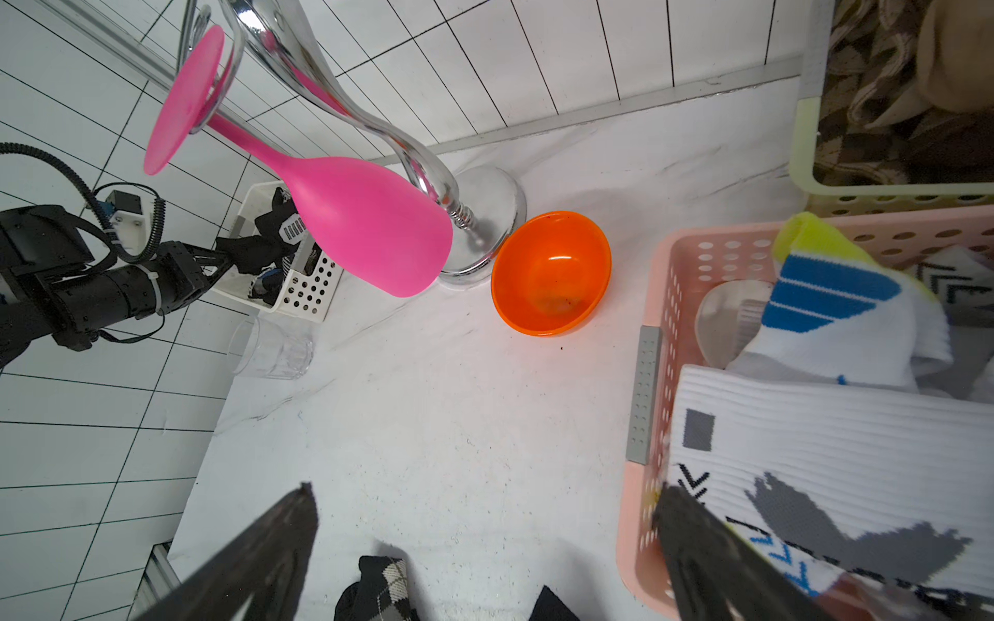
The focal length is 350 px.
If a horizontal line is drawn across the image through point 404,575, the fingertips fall above it.
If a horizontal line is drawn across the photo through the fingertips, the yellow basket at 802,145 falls above it.
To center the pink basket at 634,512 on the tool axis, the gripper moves 3.4 inches to the right and 3.9 inches down.
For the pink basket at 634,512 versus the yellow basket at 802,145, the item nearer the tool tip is the pink basket.
